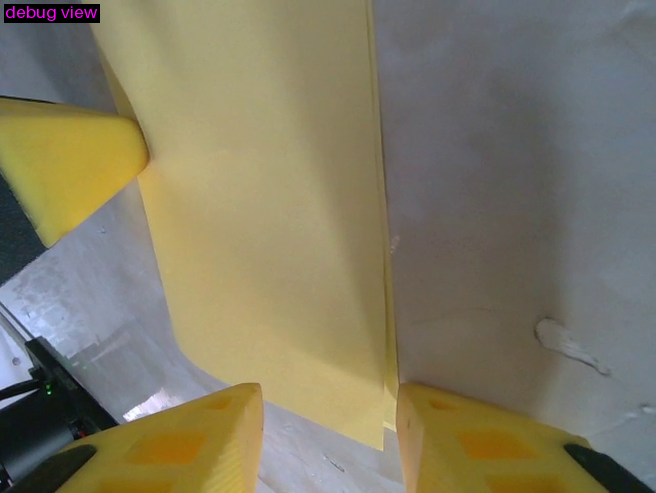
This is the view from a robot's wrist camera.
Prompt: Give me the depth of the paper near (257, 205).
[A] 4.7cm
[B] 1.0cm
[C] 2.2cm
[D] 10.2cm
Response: [D]

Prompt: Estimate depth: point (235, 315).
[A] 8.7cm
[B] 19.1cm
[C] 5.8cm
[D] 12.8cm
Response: [D]

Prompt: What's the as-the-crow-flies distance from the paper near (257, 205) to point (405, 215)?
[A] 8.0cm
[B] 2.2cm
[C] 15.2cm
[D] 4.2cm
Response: [D]

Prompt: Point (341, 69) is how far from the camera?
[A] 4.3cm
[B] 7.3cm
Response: [B]

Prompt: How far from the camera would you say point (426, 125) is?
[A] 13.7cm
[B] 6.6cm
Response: [B]

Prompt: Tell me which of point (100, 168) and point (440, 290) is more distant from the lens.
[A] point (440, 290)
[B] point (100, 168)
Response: [B]

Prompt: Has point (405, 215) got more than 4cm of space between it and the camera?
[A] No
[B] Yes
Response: [B]

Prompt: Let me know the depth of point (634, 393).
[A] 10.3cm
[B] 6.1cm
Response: [B]

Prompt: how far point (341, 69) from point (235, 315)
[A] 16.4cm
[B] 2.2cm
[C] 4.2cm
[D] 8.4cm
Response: [D]

